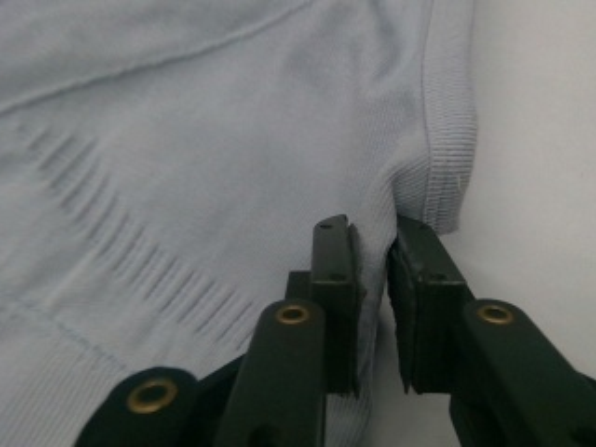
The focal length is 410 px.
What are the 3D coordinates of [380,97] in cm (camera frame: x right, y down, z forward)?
(3.2, -4.8, 15.3)

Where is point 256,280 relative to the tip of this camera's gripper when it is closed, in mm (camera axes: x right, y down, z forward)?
(-32, 12, 19)

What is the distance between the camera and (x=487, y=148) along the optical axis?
145 mm

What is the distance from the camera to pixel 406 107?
135 millimetres

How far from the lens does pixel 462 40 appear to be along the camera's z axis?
12.9cm

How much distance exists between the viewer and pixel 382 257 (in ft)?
0.306

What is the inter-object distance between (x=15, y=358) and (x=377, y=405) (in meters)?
0.112

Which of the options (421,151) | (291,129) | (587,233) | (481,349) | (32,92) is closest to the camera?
(481,349)

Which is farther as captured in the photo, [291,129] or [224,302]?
[291,129]

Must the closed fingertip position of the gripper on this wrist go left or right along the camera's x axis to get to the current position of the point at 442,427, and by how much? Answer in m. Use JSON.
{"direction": "right", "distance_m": 0.019}

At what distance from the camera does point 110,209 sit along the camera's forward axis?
164mm

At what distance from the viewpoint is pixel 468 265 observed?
0.404 feet

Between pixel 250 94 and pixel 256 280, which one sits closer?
pixel 256 280

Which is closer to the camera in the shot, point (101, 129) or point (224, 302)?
point (224, 302)

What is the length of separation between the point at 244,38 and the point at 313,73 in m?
0.041

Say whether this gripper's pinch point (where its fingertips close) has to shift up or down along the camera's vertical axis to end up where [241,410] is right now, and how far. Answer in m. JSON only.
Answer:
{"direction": "down", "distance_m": 0.017}

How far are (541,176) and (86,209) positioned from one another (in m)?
0.172

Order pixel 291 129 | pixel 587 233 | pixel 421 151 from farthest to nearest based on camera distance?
1. pixel 291 129
2. pixel 587 233
3. pixel 421 151

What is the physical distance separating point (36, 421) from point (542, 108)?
0.199m

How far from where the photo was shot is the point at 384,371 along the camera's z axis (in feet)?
0.307

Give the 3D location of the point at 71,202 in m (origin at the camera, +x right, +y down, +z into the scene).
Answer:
(-0.090, -0.009, 0.170)

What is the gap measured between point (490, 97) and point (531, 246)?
0.221 ft

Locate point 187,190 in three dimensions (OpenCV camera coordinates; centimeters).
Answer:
(-4.2, -1.3, 16.1)

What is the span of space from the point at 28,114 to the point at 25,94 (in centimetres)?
1.1

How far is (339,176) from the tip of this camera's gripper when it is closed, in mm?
41

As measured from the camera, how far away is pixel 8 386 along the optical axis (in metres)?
0.125

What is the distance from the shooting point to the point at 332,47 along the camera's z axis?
0.586ft
